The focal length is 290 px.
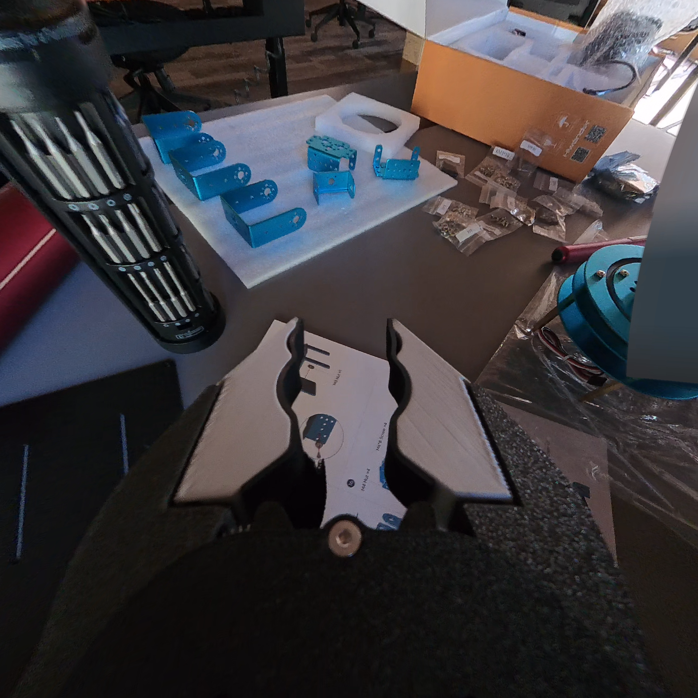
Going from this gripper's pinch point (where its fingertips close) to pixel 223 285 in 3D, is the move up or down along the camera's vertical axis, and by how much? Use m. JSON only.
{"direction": "up", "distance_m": 0.044}

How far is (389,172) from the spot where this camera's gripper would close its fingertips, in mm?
297

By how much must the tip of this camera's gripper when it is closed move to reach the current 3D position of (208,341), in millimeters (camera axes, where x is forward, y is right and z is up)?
(81, -112, -8)

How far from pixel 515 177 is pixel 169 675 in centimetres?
53.5

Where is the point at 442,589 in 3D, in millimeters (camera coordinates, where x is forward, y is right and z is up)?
(46, 15, -37)

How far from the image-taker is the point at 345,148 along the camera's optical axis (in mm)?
352

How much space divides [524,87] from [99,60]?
0.486m

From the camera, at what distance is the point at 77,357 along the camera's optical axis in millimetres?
222

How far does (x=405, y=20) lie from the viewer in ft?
1.351

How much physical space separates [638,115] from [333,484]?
411.1cm

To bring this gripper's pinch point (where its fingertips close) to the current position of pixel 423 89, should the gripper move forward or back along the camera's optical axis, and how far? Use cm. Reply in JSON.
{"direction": "forward", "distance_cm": 29.8}

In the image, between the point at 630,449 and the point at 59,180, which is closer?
the point at 59,180

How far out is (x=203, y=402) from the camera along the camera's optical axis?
0.086 metres

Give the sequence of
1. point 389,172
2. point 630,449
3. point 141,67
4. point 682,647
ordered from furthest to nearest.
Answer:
point 141,67 → point 389,172 → point 630,449 → point 682,647

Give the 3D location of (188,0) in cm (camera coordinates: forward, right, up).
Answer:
(83.2, -45.6, 99.0)

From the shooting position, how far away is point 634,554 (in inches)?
7.60

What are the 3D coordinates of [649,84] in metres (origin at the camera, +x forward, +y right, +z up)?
(0.411, 0.423, 0.372)

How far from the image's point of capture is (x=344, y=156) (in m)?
0.342

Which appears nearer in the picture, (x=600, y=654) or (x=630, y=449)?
(x=600, y=654)

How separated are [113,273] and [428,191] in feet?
1.139

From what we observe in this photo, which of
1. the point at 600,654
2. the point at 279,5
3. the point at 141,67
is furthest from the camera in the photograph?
the point at 141,67

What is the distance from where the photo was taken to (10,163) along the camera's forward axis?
0.113m

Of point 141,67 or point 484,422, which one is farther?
point 141,67

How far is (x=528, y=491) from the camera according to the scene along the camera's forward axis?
6.3 cm

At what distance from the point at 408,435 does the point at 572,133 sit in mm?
516

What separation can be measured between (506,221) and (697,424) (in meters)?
0.265

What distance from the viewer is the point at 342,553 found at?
0.051 meters
